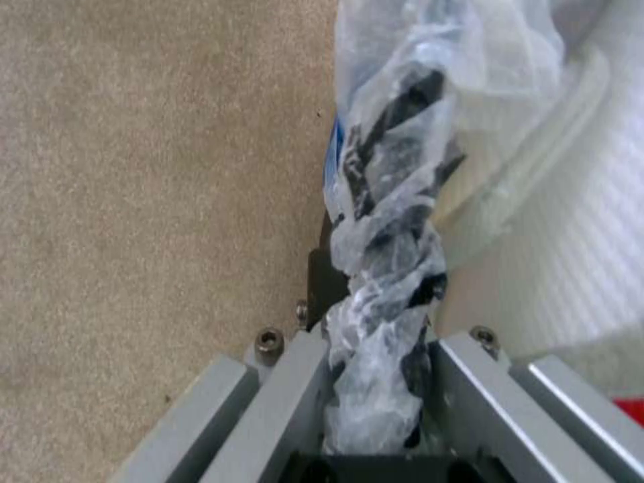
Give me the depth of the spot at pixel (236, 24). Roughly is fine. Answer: About 39 centimeters from the camera.
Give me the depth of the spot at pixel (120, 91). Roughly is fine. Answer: About 36 centimeters from the camera.
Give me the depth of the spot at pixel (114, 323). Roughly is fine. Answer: About 35 centimeters from the camera.
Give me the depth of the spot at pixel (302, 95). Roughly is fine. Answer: About 40 centimeters from the camera.
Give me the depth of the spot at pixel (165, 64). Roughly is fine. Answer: About 37 centimeters from the camera.
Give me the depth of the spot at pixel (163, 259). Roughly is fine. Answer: About 36 centimeters from the camera.
